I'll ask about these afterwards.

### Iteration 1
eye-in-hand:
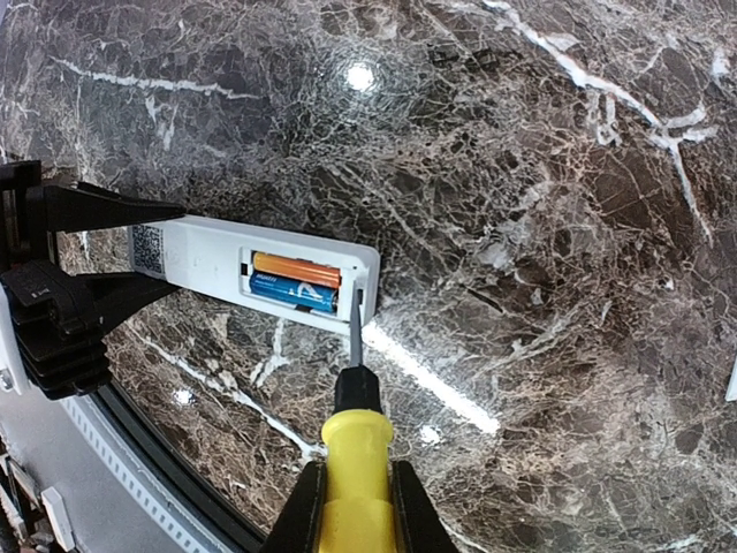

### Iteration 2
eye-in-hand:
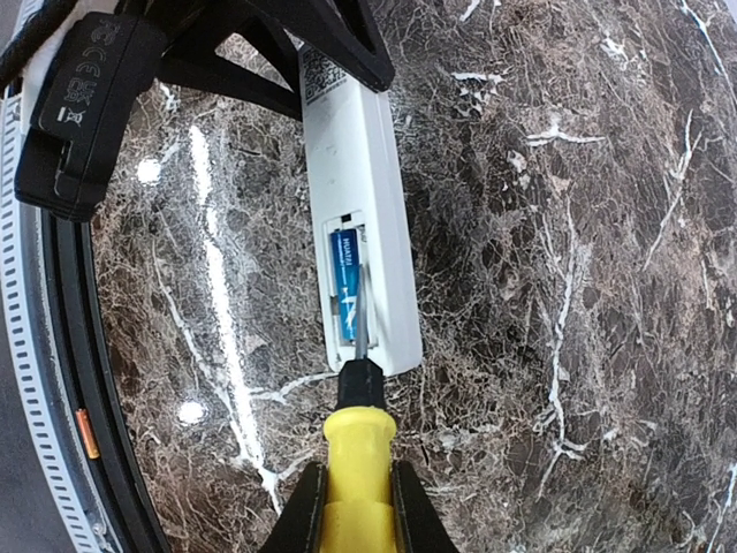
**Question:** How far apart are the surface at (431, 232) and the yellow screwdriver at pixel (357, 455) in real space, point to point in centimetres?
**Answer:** Somewhere around 19.5 cm.

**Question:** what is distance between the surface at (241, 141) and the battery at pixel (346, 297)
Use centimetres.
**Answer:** roughly 17.1 cm

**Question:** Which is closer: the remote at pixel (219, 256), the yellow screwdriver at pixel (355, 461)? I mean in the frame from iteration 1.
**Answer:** It's the yellow screwdriver.

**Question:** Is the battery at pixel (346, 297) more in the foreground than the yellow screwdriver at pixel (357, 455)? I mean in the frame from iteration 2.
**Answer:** no

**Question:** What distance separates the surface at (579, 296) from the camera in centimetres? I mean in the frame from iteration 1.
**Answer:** 14.4 cm or so.

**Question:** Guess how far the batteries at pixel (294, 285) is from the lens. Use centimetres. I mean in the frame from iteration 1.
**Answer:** That's 17.0 cm.

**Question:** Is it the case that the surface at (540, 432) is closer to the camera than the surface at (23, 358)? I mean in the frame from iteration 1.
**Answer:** no

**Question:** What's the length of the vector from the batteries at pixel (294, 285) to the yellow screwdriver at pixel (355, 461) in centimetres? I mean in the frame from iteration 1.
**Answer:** Around 10.0 cm, point to point.

